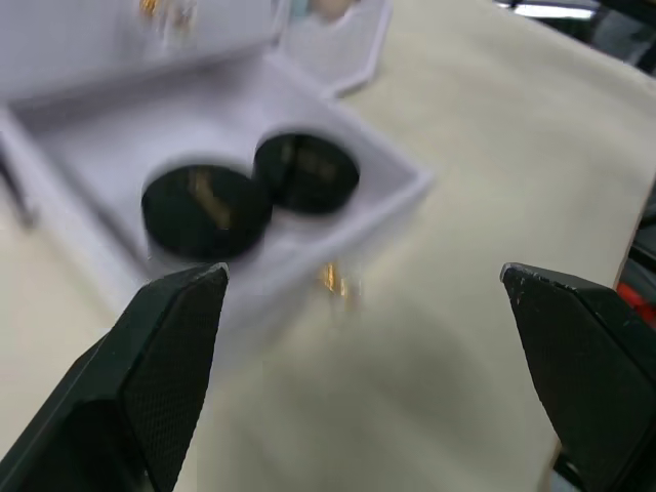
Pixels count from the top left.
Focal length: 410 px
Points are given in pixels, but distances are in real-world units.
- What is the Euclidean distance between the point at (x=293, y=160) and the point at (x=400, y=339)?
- 9.7 cm
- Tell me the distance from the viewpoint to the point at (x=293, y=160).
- 19.2 cm
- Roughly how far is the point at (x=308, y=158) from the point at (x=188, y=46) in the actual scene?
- 7.6 cm
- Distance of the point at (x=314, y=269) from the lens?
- 16.3 cm
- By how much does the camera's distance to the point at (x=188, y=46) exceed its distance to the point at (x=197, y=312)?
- 10.7 cm
